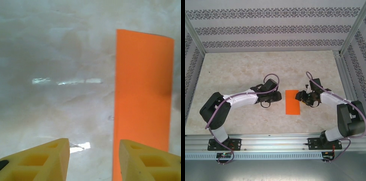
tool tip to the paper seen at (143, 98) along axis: 9.7 centimetres
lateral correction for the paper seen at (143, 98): right
